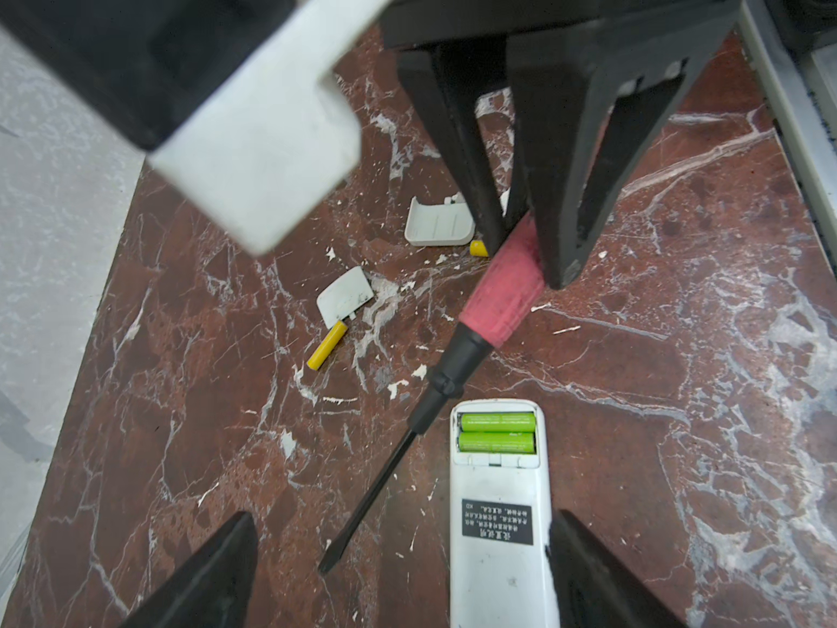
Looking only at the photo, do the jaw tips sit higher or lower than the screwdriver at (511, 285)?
lower

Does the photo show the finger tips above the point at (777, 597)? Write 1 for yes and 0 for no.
1

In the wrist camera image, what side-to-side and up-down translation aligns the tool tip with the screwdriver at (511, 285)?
4.0 cm to the right, then 4.1 cm up

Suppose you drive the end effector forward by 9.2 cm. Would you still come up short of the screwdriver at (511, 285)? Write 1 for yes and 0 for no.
0

